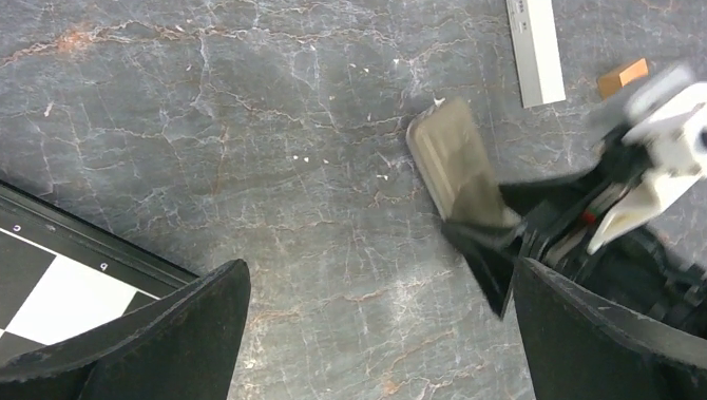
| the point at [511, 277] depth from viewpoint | 267mm. |
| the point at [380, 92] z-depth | 323mm. |
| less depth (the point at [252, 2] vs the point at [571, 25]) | The point at [252, 2]. |
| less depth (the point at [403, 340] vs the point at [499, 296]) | The point at [499, 296]. |
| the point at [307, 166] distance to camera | 298mm. |
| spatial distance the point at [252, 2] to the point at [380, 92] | 99mm. |
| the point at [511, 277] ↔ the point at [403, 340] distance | 104mm. |
